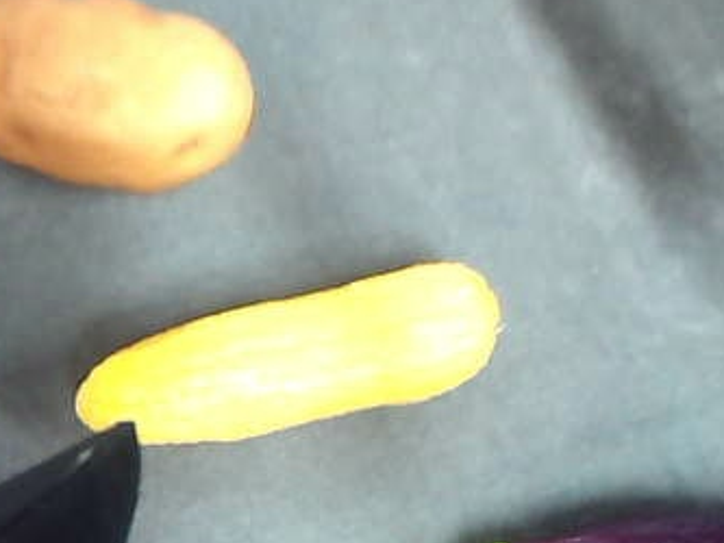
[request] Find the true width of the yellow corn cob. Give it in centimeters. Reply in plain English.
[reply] 3.7 cm wide.
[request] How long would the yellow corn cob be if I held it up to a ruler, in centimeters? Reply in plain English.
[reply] It's about 13.2 cm long.
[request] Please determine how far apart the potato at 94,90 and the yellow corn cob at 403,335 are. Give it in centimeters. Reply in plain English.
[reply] Around 11.9 cm.
